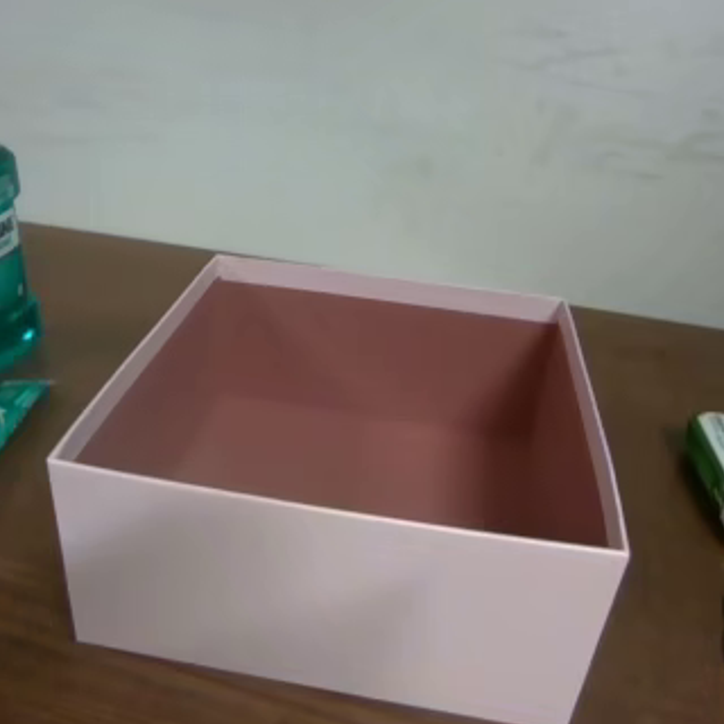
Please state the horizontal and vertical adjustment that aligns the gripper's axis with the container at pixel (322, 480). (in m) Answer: 0.007 meters left, then 0.156 meters down.
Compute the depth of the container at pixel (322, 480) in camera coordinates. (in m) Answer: Approximately 0.388 meters.
